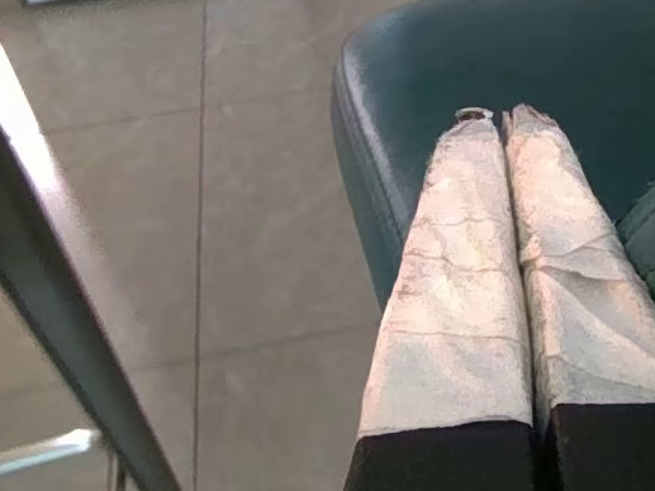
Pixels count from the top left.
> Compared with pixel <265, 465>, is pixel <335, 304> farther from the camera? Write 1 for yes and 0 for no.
1
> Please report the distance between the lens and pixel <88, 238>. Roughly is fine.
1.33 m
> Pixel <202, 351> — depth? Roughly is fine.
1.12 m
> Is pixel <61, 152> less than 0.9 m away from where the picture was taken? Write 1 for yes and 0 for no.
0
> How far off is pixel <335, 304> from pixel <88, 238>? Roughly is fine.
0.43 m
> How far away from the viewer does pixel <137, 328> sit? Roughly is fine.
1.17 m
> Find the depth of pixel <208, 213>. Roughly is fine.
1.33 m
